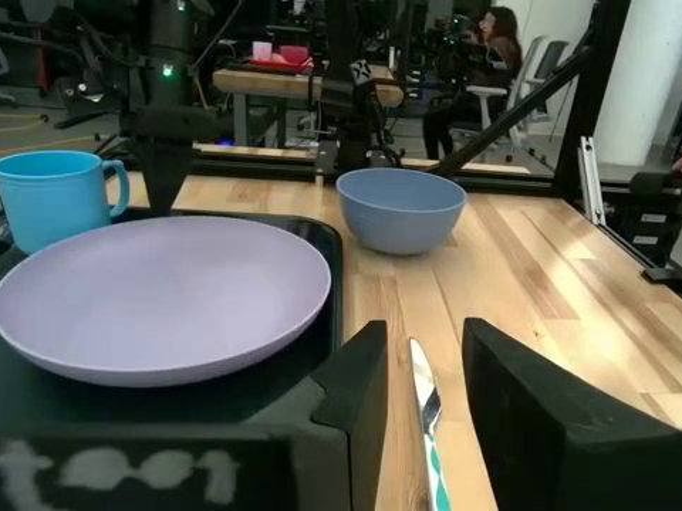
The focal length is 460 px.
(1) To grab the light blue cup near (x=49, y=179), should the operator jog the gripper to the right or left, as seen in the camera image?
(A) right
(B) left
Solution: (B) left
(2) If the gripper sweeps from the far left of the camera view to the far right, does it pass the light blue cup before or after passing its current position?
(A) before
(B) after
Solution: (A) before
